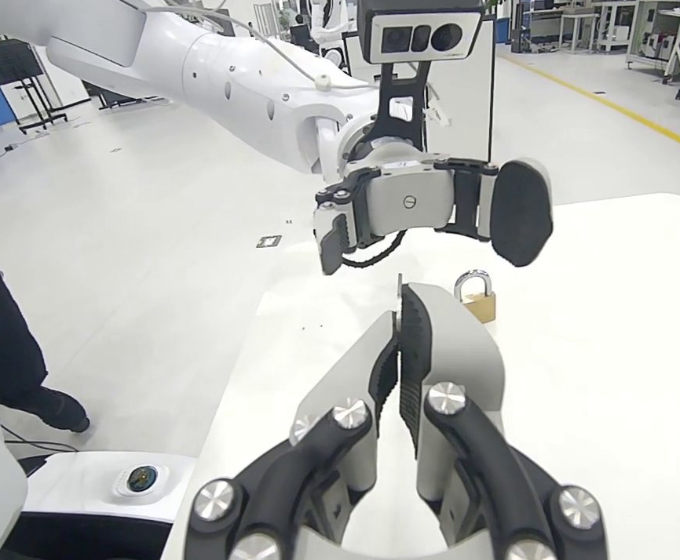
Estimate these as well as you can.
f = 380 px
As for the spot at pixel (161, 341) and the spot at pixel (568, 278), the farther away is the spot at pixel (161, 341).
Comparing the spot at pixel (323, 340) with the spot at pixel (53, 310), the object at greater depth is the spot at pixel (53, 310).
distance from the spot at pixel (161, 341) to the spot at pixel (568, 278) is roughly 1474 mm
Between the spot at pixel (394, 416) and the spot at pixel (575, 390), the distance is 151 mm.
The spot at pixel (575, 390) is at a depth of 281 mm.
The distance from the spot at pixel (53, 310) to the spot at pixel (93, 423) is 898 mm.
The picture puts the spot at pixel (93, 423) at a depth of 1229 mm.
